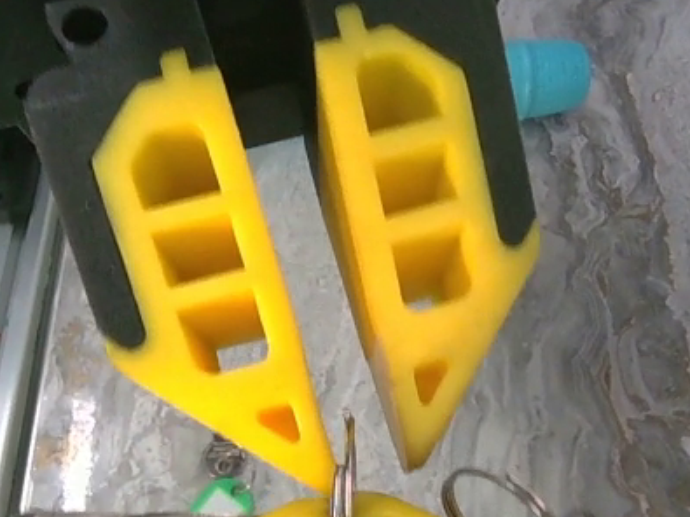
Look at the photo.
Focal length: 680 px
[INFO] distance camera to the spot at column 545, row 388: 12.3 in
[INFO] deeper of the spot at column 147, row 231 and the spot at column 110, row 512: the spot at column 110, row 512
[INFO] depth at the spot at column 208, row 482: 11.2 in
[INFO] range to the spot at column 65, row 456: 11.3 in
[INFO] the spot at column 503, row 81 camera distance: 3.8 in
